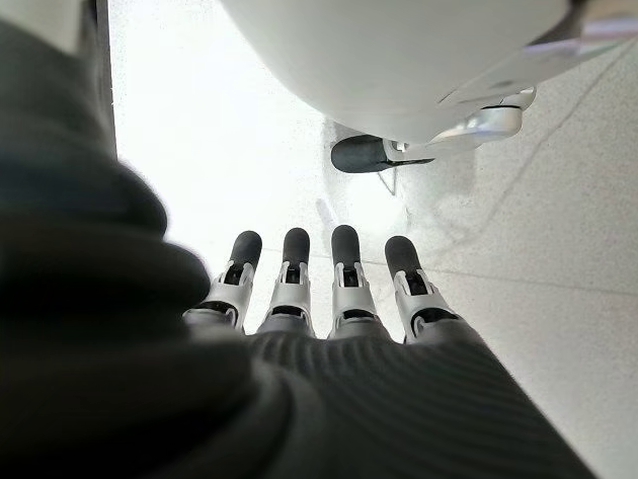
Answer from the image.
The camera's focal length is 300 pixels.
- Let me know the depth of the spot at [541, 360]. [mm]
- 468 millimetres
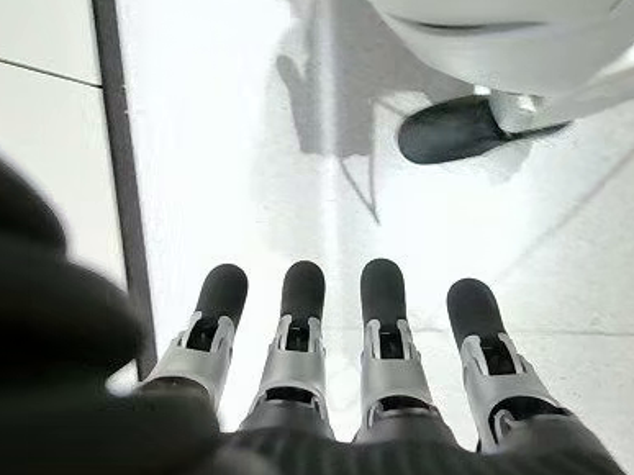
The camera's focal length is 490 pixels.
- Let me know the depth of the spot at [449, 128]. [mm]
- 485 millimetres
